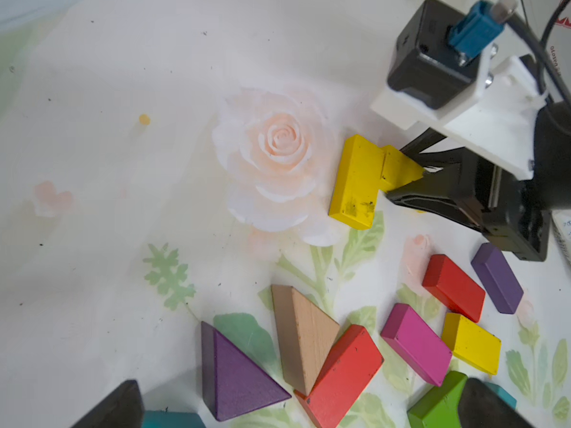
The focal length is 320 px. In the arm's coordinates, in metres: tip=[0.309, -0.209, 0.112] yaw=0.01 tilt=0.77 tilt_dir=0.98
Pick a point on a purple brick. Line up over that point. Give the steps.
Purple brick: pixel (489, 263)
Going straight down, the gripper lands at: (231, 344)
Gap right in the picture ~ 0.249 m
Gap up in the picture ~ 0.039 m
Picture right, in the arm's axes = (cos(yaw), sin(yaw)) = (cos(0.01), sin(0.01)) = (1.000, 0.010)
Picture up, in the arm's axes = (-sin(yaw), cos(yaw)) = (-0.010, 1.000)
Move = gap right * picture right + gap up * picture up = 0.249 * (1.000, 0.010) + 0.039 * (-0.010, 1.000) = (0.249, 0.041) m
Target = tip + move = (0.309, -0.209) + (0.249, 0.041) = (0.558, -0.168) m
Length of the move = sqrt(0.249**2 + 0.041**2) = 0.252 m
Already lined up (within 0.02 m)? 0.252 >= 0.02, so no
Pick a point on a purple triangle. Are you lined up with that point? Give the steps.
Purple triangle: pixel (239, 387)
Going straight down, the gripper lands at: (231, 344)
Gap right in the picture ~ 0.004 m
Gap up in the picture ~ -0.020 m
Picture right, in the arm's axes = (cos(yaw), sin(yaw)) = (cos(0.01), sin(0.01)) = (1.000, 0.010)
Picture up, in the arm's axes = (-sin(yaw), cos(yaw)) = (-0.010, 1.000)
Move = gap right * picture right + gap up * picture up = 0.004 * (1.000, 0.010) + (-0.020) * (-0.010, 1.000) = (0.004, -0.020) m
Target = tip + move = (0.309, -0.209) + (0.004, -0.020) = (0.313, -0.229) m
Length of the move = sqrt(0.004**2 + (-0.020)**2) = 0.02040 m
Lined up (within 0.02 m)? 0.02040 >= 0.02, so no
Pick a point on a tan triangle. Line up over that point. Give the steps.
Tan triangle: pixel (306, 329)
Going straight down, the gripper lands at: (231, 344)
Gap right in the picture ~ 0.043 m
Gap up in the picture ~ 0.003 m
Picture right, in the arm's axes = (cos(yaw), sin(yaw)) = (cos(0.01), sin(0.01)) = (1.000, 0.010)
Picture up, in the arm's axes = (-sin(yaw), cos(yaw)) = (-0.010, 1.000)
Move = gap right * picture right + gap up * picture up = 0.043 * (1.000, 0.010) + 0.003 * (-0.010, 1.000) = (0.043, 0.003) m
Target = tip + move = (0.309, -0.209) + (0.043, 0.003) = (0.352, -0.206) m
Length of the move = sqrt(0.043**2 + 0.003**2) = 0.043 m
Already lined up (within 0.02 m)? 0.043 >= 0.02, so no
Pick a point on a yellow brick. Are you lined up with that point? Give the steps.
Yellow brick: pixel (473, 344)
Going straight down, the gripper lands at: (231, 344)
Gap right in the picture ~ 0.216 m
Gap up in the picture ~ -0.026 m
Picture right, in the arm's axes = (cos(yaw), sin(yaw)) = (cos(0.01), sin(0.01)) = (1.000, 0.010)
Picture up, in the arm's axes = (-sin(yaw), cos(yaw)) = (-0.010, 1.000)
Move = gap right * picture right + gap up * picture up = 0.216 * (1.000, 0.010) + (-0.026) * (-0.010, 1.000) = (0.216, -0.024) m
Target = tip + move = (0.309, -0.209) + (0.216, -0.024) = (0.525, -0.233) m
Length of the move = sqrt(0.216**2 + (-0.024)**2) = 0.217 m
Lined up (within 0.02 m)? 0.217 >= 0.02, so no
